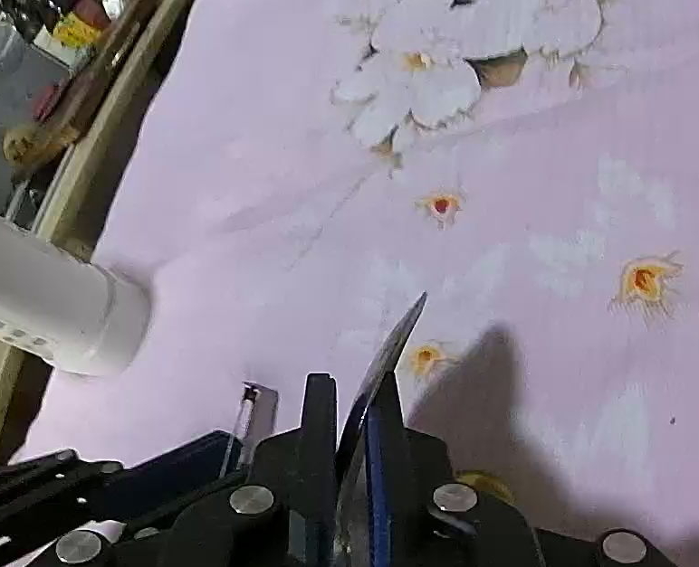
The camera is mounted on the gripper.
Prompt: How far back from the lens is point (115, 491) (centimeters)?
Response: 17.2 centimeters

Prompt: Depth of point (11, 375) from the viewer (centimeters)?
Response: 48.7 centimeters

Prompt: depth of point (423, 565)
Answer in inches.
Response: 2.8 inches

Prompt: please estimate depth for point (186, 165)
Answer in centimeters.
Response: 34.7 centimeters

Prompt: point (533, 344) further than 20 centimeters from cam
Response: nope

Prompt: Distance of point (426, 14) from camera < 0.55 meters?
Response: yep

